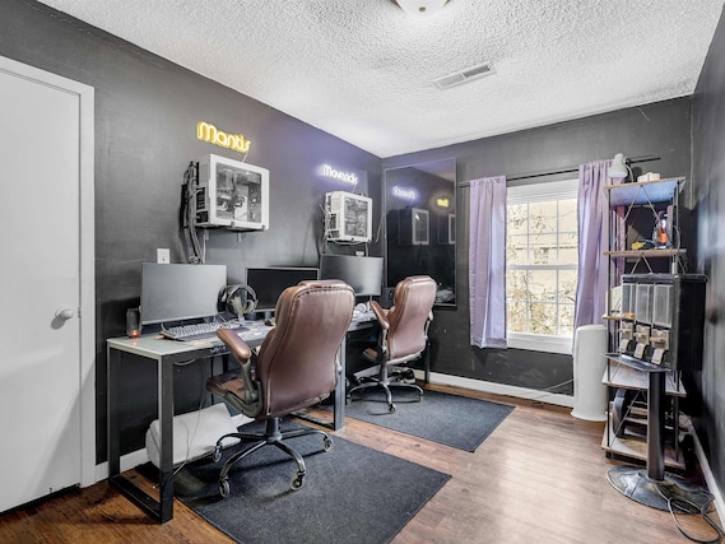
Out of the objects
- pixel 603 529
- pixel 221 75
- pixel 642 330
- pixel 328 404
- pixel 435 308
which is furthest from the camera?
pixel 435 308

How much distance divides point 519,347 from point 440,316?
2.95ft

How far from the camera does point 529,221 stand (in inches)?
155

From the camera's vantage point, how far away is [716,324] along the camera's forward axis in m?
2.07

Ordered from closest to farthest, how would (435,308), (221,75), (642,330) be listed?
(642,330), (221,75), (435,308)

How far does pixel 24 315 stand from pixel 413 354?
8.93 ft

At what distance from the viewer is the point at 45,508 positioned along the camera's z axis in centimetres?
210

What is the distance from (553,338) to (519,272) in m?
0.74

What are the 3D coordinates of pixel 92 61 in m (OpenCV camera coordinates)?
(-1.59, -1.24, 2.39)

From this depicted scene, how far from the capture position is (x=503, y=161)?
3.95m

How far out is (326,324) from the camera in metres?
2.20

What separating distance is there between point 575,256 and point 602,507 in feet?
7.58

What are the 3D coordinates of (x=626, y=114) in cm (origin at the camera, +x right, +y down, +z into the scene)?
(228, -137, 327)

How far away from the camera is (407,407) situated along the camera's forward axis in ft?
11.5

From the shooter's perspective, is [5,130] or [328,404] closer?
[5,130]

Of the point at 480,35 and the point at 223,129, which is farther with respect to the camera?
the point at 223,129

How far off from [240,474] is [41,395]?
1.15 m

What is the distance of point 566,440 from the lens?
2.82 meters

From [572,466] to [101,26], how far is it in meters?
3.95

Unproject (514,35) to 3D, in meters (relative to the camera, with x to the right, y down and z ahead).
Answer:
(0.92, -1.43, 2.31)

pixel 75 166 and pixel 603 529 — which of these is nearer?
pixel 603 529

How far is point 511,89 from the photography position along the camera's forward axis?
3.01 meters

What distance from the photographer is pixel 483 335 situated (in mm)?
3947
